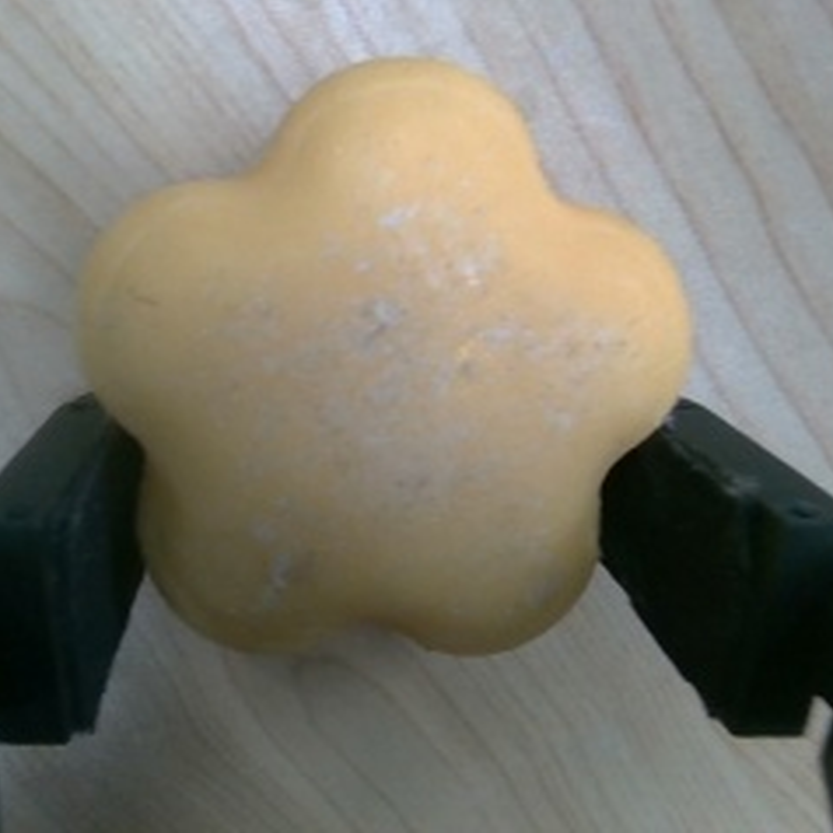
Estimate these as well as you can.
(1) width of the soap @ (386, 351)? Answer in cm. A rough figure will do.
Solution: Somewhere near 6 cm.
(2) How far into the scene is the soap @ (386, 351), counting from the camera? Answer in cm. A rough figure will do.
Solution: That's 7 cm.
